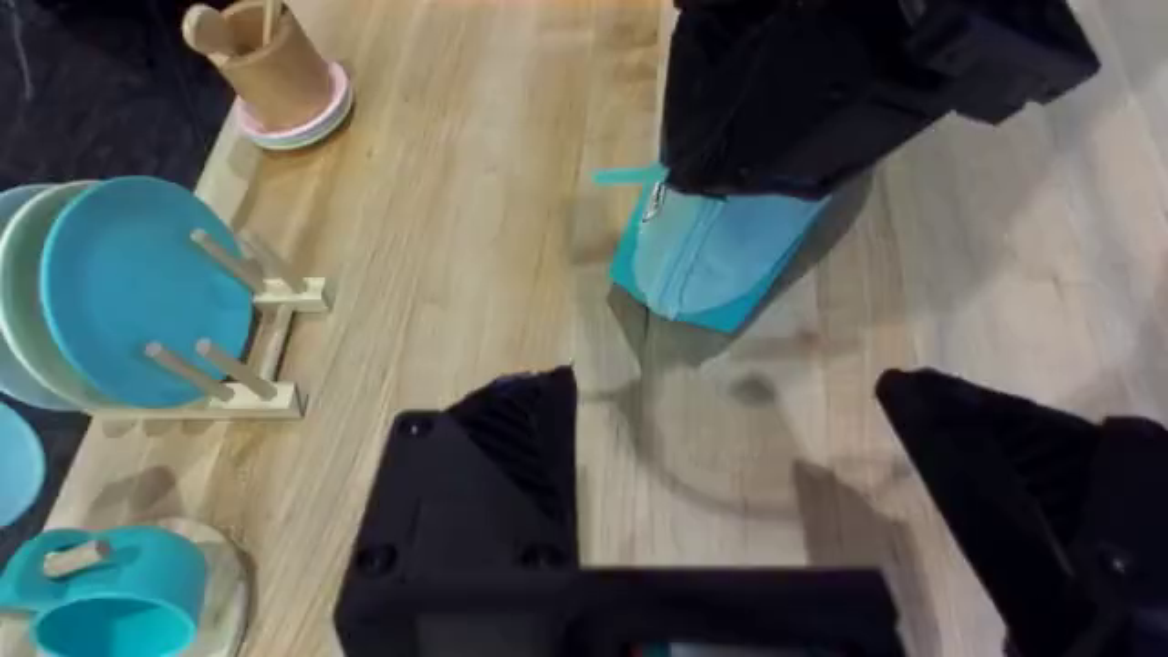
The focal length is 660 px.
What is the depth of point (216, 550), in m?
0.32
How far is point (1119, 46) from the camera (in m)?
0.41
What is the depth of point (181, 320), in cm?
34.2
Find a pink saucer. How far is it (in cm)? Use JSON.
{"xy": [265, 137], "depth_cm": 44.4}
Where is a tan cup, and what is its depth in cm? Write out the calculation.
Location: (278, 75)
Edges: (234, 88), (308, 37)
Apparent size = √((308 - 234)² + (88 - 37)²) = 90 px
True size ≈ 5.6 cm
Depth = focal length · true size / apparent size = 660 · 5.6 / 90 = 41.1 cm
